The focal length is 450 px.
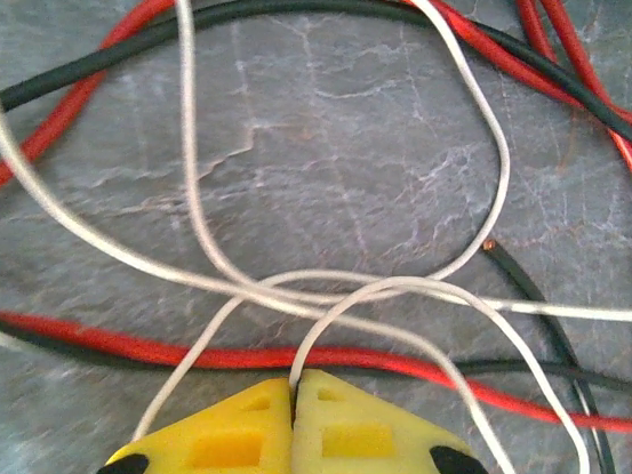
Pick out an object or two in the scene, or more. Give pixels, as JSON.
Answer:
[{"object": "black cable", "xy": [221, 19]}, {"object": "red cable", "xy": [278, 356]}, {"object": "white cable", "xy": [192, 185]}]

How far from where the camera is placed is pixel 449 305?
0.108 metres

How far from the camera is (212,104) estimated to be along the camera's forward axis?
8.8 centimetres

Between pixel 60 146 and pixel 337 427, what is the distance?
0.070m

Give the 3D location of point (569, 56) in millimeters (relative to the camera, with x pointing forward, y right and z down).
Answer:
(107, 59, -42)

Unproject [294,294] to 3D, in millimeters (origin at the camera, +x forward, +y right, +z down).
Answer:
(95, -5, 12)

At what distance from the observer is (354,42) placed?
0.095 meters

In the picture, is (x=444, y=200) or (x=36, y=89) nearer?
(x=36, y=89)

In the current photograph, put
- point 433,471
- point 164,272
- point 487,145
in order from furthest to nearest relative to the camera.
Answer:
point 487,145
point 164,272
point 433,471

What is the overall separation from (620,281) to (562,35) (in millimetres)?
65

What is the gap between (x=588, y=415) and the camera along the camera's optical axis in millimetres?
121

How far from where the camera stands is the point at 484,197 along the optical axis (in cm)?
10.7

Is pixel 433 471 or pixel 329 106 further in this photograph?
pixel 329 106

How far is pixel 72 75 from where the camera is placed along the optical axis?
76 mm

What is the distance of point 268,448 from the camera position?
6.5cm

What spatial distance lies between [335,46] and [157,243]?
0.055 metres

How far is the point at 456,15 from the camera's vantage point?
95 millimetres

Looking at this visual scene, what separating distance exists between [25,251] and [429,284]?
0.083 m
